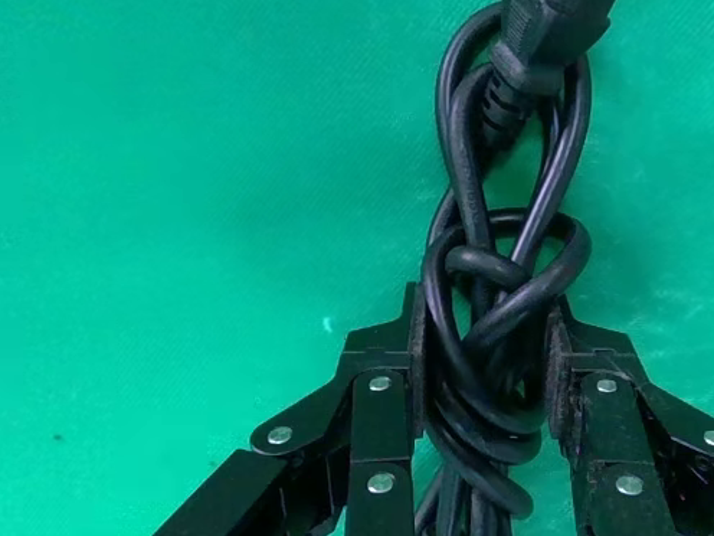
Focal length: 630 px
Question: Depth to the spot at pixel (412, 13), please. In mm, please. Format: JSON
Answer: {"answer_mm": 168}

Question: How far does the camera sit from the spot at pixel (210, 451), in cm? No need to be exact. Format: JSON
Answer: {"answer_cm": 21}

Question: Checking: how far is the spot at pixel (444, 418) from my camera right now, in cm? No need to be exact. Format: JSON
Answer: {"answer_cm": 15}

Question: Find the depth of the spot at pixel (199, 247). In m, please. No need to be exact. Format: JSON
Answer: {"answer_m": 0.19}

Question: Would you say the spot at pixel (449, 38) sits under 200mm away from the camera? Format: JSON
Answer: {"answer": true}

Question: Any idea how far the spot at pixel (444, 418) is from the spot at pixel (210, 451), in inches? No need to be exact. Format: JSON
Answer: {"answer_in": 4}

